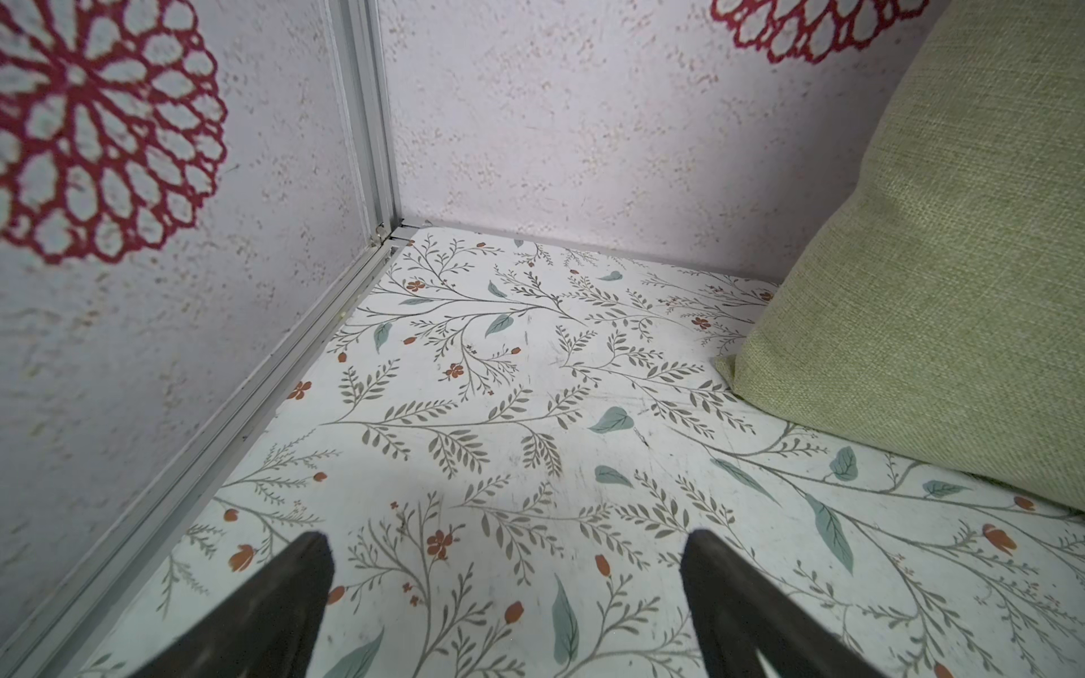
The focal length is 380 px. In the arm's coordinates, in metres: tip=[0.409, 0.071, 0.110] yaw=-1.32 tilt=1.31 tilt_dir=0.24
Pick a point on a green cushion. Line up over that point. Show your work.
Green cushion: at (939, 294)
Going straight down, the gripper lands at: (503, 654)
Gap right in the image ~ 0.197 m
Gap up in the image ~ 0.107 m
Image right, in the arm's axes = (cos(yaw), sin(yaw)) = (cos(-1.32), sin(-1.32)) = (0.248, -0.969)
Image up, in the arm's axes = (-sin(yaw), cos(yaw)) = (0.969, 0.248)
Move = gap right * image right + gap up * image up = 0.197 * (0.248, -0.969) + 0.107 * (0.969, 0.248) = (0.153, -0.164) m
New position = tip + move = (0.409, 0.071) + (0.153, -0.164) = (0.562, -0.093) m
Distance to move = sqrt(0.153**2 + (-0.164)**2) = 0.224 m
Already lined up (within 0.02 m)? 0.224 >= 0.02, so no
